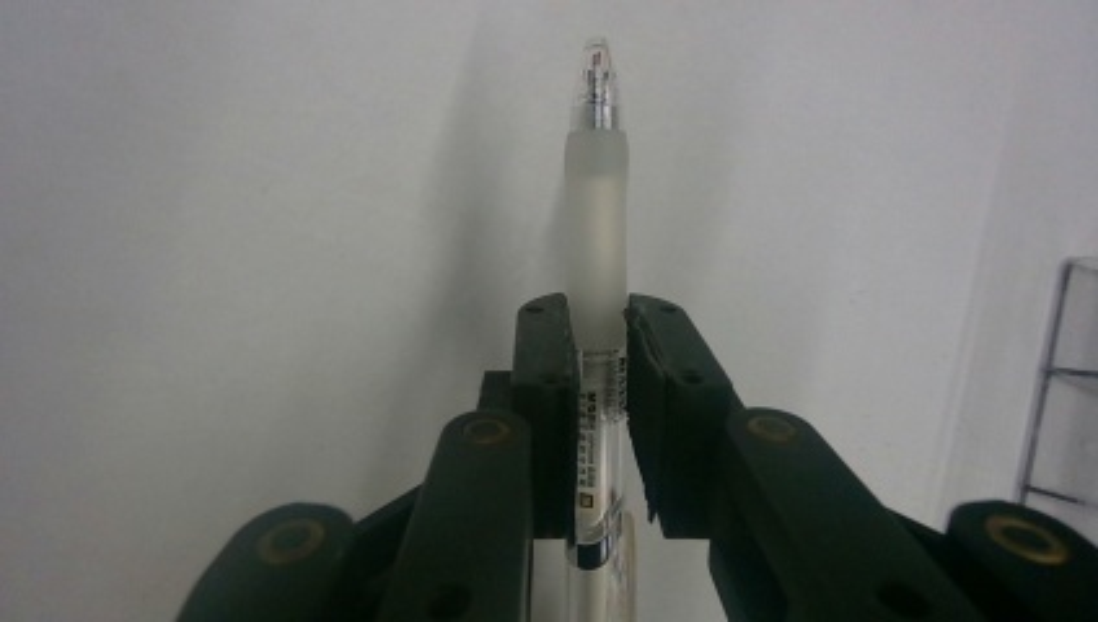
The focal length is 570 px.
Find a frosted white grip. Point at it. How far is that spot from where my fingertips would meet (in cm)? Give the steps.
Where the fingertips would meet: pixel (592, 343), depth ~ 11.2 cm
Frosted white grip: pixel (596, 151), depth ~ 8.3 cm
Forward = object depth - fingertip depth = 8.3 - 11.2 = -2.9 cm
Right of the fingertips ~ -0.2 cm
Down from the fingertips ~ -3.0 cm
Total distance = sqrt(forward**2 + right**2 + down**2) = sqrt((-2.9)**2 + (-0.2)**2 + (-3.0)**2) = 4.2 cm
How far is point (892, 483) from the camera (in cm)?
17.5
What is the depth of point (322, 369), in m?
0.119
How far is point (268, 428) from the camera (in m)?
0.116
